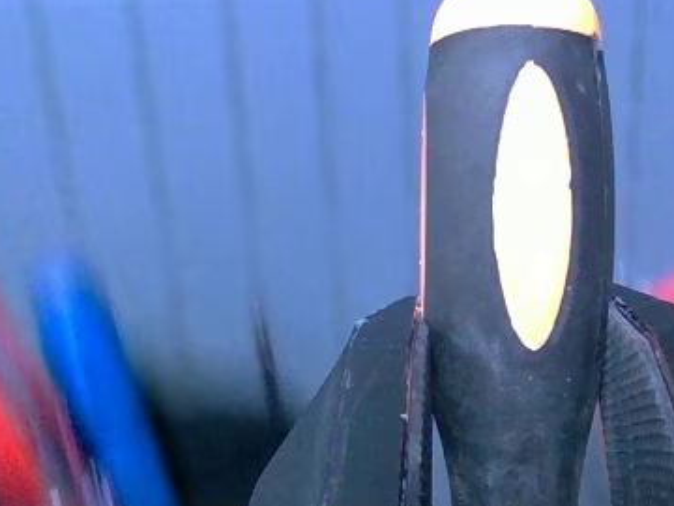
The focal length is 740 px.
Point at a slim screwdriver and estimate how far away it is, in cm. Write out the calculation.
Pixel: (515, 253)
Edge pixels: (429, 329), (603, 333)
Size in pixels = sqrt((603 - 429)^2 + (333 - 329)^2) = 174 px
Physical size: about 2.1 cm
Distance = focal length * physical size / size in pixels = 740 * 2.1 / 174 = 8.9 cm
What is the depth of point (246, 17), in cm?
23.2
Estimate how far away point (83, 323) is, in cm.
20.1
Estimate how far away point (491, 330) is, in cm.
8.8
